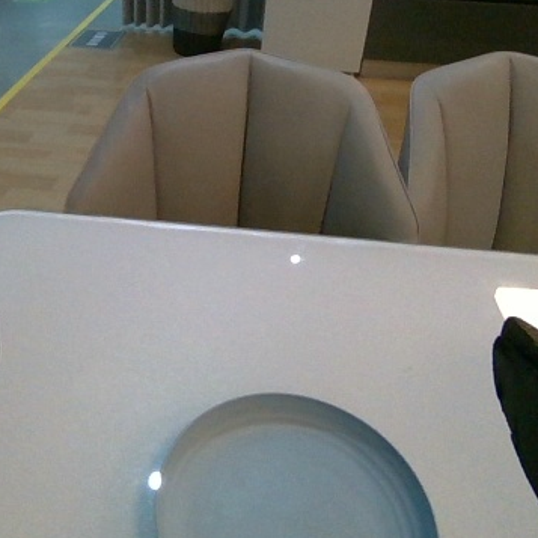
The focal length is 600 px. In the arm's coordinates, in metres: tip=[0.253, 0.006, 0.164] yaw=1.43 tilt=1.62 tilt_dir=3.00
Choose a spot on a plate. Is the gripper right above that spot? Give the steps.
Plate: pixel (299, 481)
Going straight down, the gripper lands: below the image
Error right in the image ≈ 0.088 m
Error up in the image ≈ 0.231 m
Image right, in the arm's axes = (cos(yaw), sin(yaw)) = (cos(1.43), sin(1.43)) = (0.140, 0.990)
Image up, in the arm's axes = (-sin(yaw), cos(yaw)) = (-0.990, 0.140)
Move = error right * image right + error up * image up = 0.088 * (0.140, 0.990) + 0.231 * (-0.990, 0.140) = (-0.216, 0.119) m
New position = tip + move = (0.253, 0.006) + (-0.216, 0.119) = (0.037, 0.125) m
Length of the move = sqrt((-0.216)^2 + 0.119^2) = 0.247 m
Lined up (within 0.02 m)? 0.247 >= 0.02, so no
